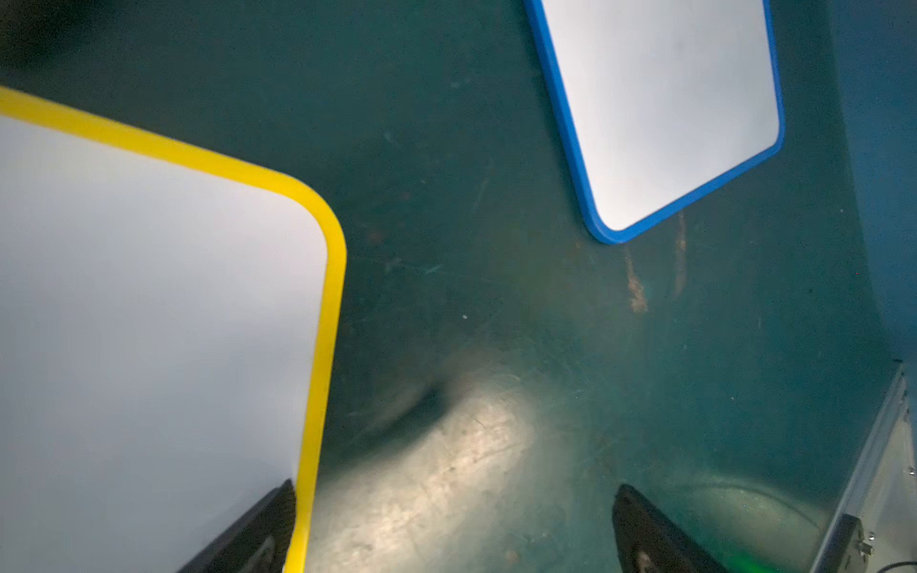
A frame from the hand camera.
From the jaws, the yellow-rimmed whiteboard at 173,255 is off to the left as seen in the photo.
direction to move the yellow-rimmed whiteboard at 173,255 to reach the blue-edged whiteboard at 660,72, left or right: right
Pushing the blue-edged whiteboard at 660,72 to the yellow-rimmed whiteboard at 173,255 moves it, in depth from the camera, closer
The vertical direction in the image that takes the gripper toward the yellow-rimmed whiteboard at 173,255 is up.
